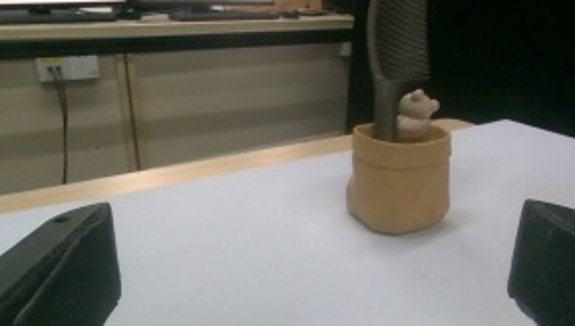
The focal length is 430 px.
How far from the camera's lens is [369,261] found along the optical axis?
31.2 cm

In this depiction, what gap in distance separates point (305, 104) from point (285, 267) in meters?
1.54

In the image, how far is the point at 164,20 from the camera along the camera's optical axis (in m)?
1.54

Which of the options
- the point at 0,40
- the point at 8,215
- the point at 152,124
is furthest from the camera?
the point at 152,124

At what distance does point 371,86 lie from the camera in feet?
4.78

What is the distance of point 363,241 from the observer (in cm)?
33.7

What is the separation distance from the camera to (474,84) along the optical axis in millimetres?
1335

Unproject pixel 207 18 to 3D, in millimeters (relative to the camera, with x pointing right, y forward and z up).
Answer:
(-293, 1600, 525)

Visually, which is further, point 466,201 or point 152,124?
point 152,124

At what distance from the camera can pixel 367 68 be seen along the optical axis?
1.44m

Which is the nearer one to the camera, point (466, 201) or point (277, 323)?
point (277, 323)

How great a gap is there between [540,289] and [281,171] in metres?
0.38

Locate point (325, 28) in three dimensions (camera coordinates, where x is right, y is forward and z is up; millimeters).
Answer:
(111, 1323, 399)

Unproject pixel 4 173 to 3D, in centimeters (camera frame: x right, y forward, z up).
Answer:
(-85.8, 126.4, -3.3)

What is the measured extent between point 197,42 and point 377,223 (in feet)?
2.92

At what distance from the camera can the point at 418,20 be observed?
0.37 meters

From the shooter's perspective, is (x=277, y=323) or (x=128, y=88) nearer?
(x=277, y=323)

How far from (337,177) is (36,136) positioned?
45.84 inches

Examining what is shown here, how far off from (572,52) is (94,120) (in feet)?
4.28

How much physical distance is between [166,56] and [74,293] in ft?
4.82

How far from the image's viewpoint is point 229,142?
5.502ft

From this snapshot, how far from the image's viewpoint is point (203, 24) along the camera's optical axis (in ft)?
4.88

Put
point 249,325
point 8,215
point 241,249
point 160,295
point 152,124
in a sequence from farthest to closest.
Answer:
point 152,124 → point 8,215 → point 241,249 → point 160,295 → point 249,325
